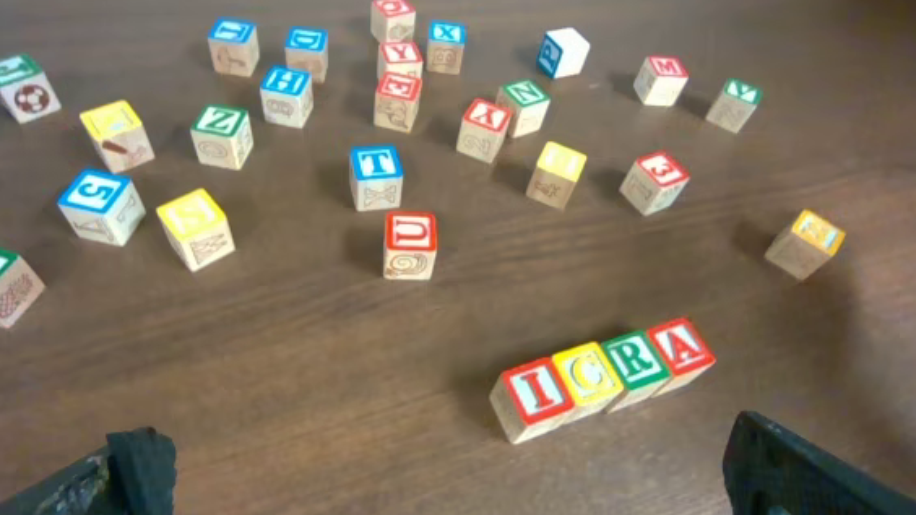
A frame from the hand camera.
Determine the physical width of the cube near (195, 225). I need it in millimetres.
I'd say 34 mm.

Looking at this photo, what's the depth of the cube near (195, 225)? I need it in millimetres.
305 mm or so.

